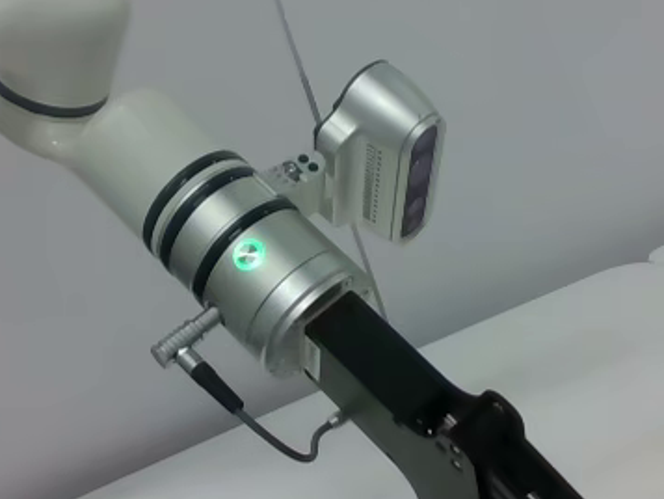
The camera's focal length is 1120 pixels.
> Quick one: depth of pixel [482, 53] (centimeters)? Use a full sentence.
From the viewpoint of this photo, pixel [482, 53] is 94.1 cm away.
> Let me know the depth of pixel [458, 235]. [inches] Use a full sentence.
Pixel [458, 235] lies at roughly 37.6 in from the camera.
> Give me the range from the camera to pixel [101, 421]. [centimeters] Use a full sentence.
Measured from the camera, pixel [101, 421] is 87.1 cm away.
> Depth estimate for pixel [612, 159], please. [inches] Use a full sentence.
The z-distance from the camera to pixel [612, 159] is 38.5 in.
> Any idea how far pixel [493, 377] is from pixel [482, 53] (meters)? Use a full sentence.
The 3D distance between pixel [493, 377] and pixel [482, 53] comes to 0.308 m.
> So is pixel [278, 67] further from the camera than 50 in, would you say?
no
